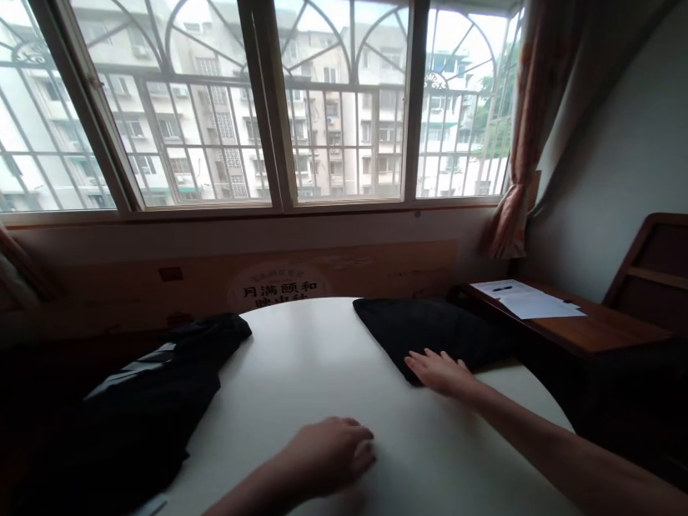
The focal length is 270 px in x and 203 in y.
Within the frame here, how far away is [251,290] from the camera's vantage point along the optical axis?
1.587m

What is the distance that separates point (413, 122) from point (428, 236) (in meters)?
0.840

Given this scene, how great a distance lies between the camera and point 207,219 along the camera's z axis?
1.398 metres

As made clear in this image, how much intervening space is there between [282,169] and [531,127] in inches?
53.40

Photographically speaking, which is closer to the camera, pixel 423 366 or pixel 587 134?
pixel 423 366

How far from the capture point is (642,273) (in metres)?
1.175

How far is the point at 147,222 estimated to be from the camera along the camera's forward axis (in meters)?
1.319

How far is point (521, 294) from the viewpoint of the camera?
1412 mm

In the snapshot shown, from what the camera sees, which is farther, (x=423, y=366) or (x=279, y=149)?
(x=279, y=149)

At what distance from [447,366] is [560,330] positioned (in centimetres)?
92.4

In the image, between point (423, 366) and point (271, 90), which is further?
point (271, 90)

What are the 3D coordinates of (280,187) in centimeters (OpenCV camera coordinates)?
(-32.8, -48.0, 138.6)

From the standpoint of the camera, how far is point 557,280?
1518 mm

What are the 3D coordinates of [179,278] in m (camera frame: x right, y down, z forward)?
(-0.893, 0.145, 1.458)

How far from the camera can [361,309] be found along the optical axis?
0.752m

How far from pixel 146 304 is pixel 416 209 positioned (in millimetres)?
1698

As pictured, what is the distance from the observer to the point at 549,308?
4.053 ft

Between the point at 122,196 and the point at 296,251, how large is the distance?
0.869 metres

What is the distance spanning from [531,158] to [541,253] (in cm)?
74.0

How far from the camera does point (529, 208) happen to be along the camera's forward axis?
1608 mm

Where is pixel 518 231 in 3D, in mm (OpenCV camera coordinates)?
(1089, -219, 1651)
